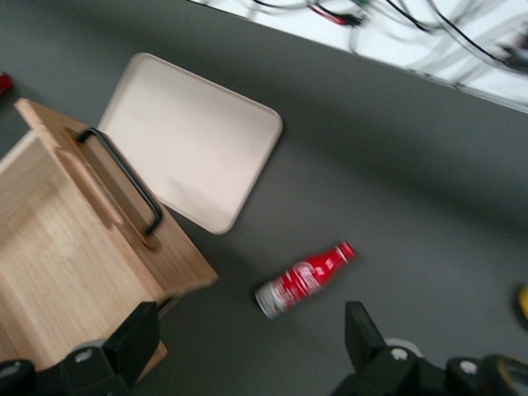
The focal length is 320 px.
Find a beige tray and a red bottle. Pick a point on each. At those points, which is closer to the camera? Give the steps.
Beige tray: pixel (194, 136), depth ≈ 64.9 cm
Red bottle: pixel (305, 280), depth ≈ 54.1 cm
Depths: 54.1 < 64.9
Answer: red bottle
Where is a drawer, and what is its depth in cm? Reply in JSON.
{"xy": [67, 248], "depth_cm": 40.8}
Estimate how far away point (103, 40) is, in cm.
71.0
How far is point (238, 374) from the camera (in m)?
0.600
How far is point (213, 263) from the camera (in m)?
0.625
